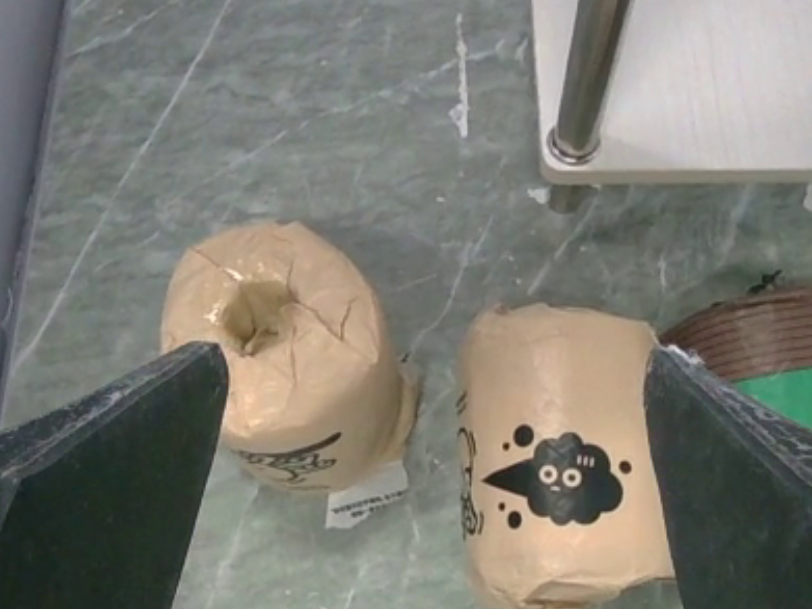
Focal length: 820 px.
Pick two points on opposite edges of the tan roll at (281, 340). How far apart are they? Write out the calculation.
True size ≈ 14.9 cm
Edge pixels: (215, 238), (368, 475)
Size in the image = √((368 − 215)² + (475 − 238)²) = 282 px
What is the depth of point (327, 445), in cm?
38.0
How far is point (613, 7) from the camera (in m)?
0.353
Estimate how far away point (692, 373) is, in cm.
13.2
